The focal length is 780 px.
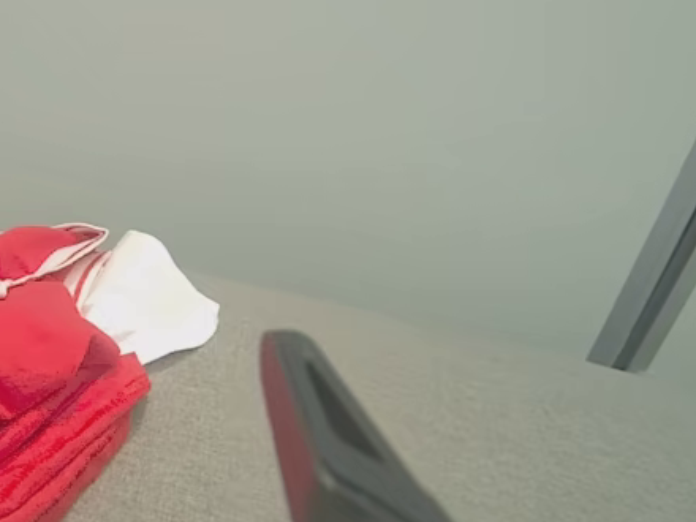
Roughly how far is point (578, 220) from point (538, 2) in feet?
0.697

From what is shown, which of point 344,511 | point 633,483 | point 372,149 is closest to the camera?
point 344,511

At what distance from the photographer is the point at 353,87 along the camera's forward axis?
30.95 inches

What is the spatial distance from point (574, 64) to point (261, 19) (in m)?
0.286

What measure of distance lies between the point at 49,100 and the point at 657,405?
59.8cm

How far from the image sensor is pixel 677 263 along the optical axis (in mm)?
882

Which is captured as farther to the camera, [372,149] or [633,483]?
[372,149]

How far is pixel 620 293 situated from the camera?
34.63 inches

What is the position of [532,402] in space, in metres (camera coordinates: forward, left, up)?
(0.478, -0.100, -0.081)

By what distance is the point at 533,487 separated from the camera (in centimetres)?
38.9

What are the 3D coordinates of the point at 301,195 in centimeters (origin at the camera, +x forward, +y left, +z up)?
(82.2, 4.9, 6.6)

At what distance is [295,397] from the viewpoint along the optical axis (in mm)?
93

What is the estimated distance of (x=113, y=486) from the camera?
0.300 metres

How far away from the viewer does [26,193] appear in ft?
2.636

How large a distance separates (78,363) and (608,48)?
638 millimetres

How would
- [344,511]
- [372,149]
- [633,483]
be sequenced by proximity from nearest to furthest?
[344,511], [633,483], [372,149]

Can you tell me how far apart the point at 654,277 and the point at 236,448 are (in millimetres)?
637

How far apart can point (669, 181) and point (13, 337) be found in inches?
27.64

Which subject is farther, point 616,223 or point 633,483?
point 616,223

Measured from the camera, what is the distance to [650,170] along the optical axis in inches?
32.70

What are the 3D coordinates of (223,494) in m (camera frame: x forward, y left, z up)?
(0.315, 0.050, -0.097)

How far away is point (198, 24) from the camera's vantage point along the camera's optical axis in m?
0.754
